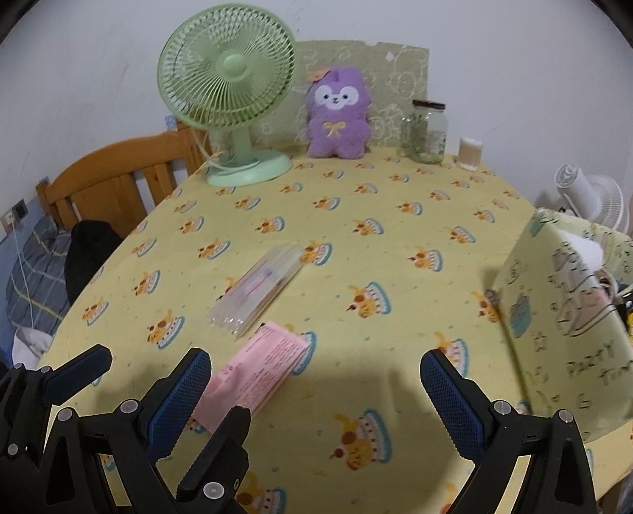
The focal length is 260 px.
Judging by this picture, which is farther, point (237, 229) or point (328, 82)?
point (328, 82)

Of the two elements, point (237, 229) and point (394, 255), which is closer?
point (394, 255)

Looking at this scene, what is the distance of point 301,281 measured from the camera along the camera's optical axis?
235 millimetres

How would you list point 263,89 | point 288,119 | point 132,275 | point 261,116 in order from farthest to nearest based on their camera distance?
point 288,119
point 261,116
point 263,89
point 132,275

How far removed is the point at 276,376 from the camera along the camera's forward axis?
0.159m

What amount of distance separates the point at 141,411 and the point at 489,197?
0.502m

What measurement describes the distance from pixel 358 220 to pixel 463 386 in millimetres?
255

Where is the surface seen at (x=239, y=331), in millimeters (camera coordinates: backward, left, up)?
(-182, 57, -54)

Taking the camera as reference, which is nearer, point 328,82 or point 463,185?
point 463,185

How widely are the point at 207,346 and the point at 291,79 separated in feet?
1.314

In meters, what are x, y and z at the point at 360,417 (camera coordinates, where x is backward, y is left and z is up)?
(-0.136, -0.027, -0.097)

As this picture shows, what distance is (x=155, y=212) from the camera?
0.384 m

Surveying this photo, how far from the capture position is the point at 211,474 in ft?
0.190

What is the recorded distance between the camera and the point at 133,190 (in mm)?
674

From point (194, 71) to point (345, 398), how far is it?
0.416m

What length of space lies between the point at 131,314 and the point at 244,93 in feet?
1.067

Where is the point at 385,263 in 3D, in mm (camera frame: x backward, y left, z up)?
(-249, -67, -5)

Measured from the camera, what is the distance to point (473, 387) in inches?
2.85

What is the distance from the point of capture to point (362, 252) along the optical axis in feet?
0.864

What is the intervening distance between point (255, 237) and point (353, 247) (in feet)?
0.368

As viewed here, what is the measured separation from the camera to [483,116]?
501 millimetres

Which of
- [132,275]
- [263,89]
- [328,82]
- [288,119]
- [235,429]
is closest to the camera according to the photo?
[235,429]

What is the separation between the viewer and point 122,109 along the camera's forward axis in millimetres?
522
